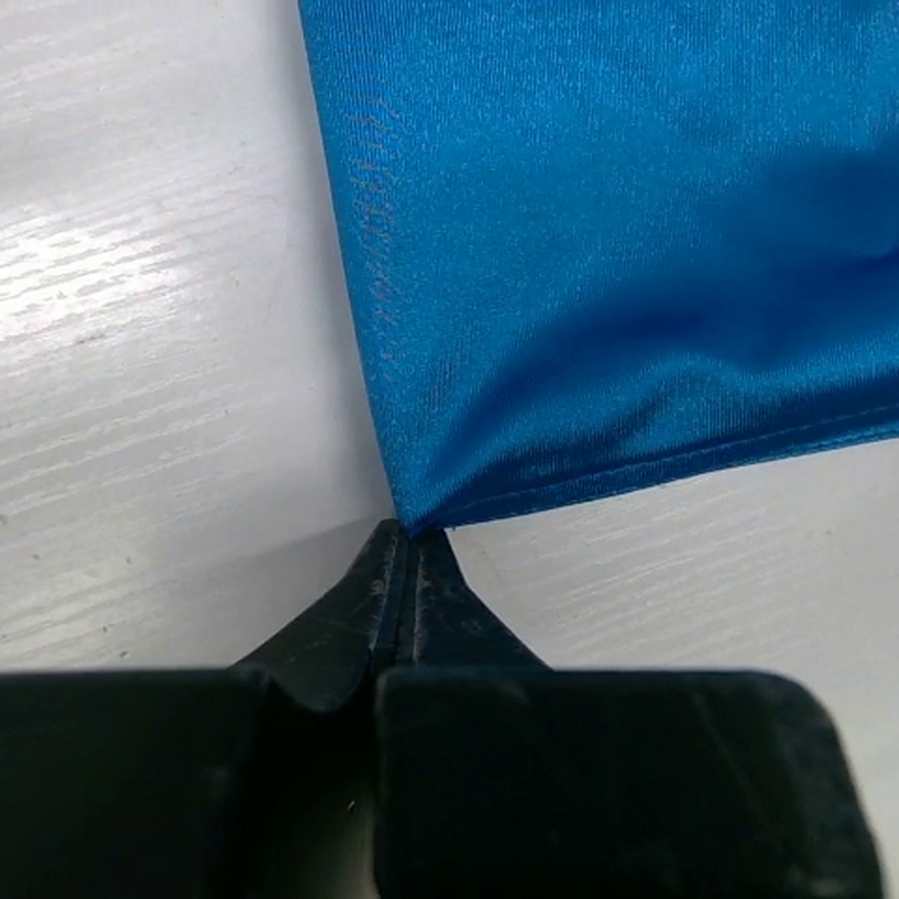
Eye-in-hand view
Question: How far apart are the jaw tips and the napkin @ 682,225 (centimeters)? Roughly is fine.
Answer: 8

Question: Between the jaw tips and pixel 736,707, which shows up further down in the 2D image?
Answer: pixel 736,707

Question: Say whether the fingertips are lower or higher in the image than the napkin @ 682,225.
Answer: lower

